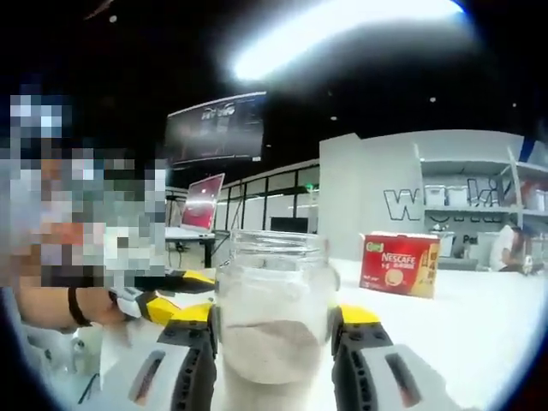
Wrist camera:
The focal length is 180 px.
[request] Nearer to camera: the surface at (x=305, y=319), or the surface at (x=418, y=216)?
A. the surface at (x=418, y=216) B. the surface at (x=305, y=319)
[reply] B.
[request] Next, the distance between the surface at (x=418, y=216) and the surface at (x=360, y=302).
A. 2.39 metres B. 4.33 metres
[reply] A.
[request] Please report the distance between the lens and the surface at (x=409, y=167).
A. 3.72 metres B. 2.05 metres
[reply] B.
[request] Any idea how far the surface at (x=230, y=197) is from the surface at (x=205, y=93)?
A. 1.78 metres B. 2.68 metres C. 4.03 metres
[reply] C.
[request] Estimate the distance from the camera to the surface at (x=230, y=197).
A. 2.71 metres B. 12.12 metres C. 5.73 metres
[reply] C.
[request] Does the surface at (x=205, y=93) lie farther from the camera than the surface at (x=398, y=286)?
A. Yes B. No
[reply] A.
